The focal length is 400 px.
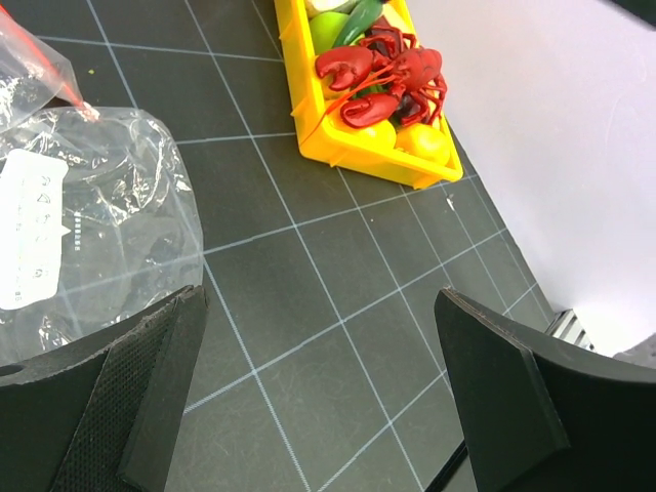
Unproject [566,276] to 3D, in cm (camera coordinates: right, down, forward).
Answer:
(43.5, 5.1, 73.1)

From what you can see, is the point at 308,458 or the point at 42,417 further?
the point at 308,458

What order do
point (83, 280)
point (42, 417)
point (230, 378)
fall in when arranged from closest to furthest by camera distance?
point (42, 417)
point (83, 280)
point (230, 378)

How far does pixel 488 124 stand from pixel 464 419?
73.6 cm

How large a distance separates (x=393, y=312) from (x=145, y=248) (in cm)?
27.0

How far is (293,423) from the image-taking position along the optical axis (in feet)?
1.083

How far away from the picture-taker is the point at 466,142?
0.755m

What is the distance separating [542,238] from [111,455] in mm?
790

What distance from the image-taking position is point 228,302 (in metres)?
0.337

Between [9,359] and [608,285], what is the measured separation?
0.814 m

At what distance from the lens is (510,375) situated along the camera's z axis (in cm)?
9.0

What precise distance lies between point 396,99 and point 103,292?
36.7 centimetres

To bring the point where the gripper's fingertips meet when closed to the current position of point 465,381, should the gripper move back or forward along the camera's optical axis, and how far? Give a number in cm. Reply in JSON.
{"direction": "back", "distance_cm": 3.1}

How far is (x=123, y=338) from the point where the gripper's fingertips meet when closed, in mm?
70

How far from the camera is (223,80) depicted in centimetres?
43.6

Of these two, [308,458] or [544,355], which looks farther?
[308,458]

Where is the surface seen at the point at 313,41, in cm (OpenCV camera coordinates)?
(-1.9, -25.1, 48.7)

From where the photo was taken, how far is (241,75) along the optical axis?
0.455 meters

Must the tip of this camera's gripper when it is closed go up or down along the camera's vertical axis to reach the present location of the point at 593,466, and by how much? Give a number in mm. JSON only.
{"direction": "down", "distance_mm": 19}

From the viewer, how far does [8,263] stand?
9.64 inches

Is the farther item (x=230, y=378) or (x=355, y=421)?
(x=355, y=421)

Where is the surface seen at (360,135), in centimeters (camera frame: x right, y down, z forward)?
(3.5, -12.6, 45.1)

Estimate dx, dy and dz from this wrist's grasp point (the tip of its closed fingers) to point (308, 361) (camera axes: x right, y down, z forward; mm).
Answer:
(-16, 83, 212)

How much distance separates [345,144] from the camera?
0.424m

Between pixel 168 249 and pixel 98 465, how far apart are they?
0.238 metres

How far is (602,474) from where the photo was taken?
0.066 meters

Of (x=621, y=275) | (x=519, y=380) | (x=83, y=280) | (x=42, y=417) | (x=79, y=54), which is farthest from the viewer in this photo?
(x=621, y=275)
